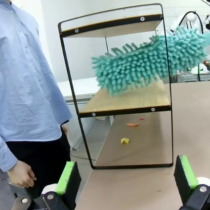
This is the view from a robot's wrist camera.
Question: What depth does the camera see the shelf at (127, 102) at?
Answer: The camera is separated from the shelf at (127, 102) by 0.396 metres.

Question: What's the z-distance of the spot at pixel (193, 9) from the camera?
Answer: From the look of it, the spot at pixel (193, 9) is 2.845 metres from the camera.

Question: Estimate depth: the spot at pixel (77, 134).
Answer: The depth of the spot at pixel (77, 134) is 2.177 metres.

Question: When you look at this picture and think about how far things are from the camera, which would you say is nearer, the spot at pixel (103, 187) or the spot at pixel (50, 63)?
Answer: The nearer to the camera, of the spot at pixel (103, 187) and the spot at pixel (50, 63), is the spot at pixel (103, 187).

